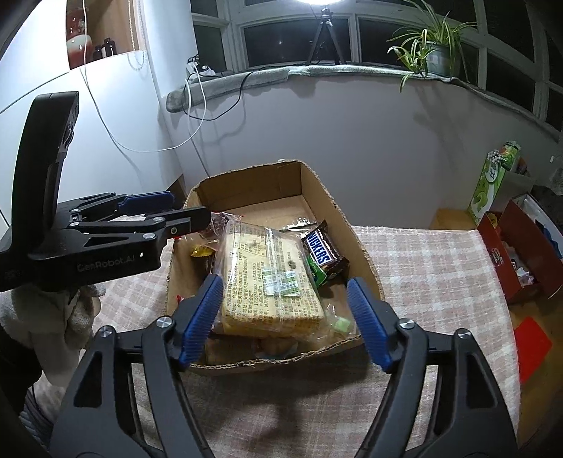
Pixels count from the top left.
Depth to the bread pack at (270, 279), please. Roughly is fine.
17 cm
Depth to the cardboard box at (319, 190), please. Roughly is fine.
26 cm
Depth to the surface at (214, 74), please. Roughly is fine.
66 cm
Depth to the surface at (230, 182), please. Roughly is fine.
31 cm
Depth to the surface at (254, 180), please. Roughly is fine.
32 cm
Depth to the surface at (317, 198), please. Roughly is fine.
27 cm
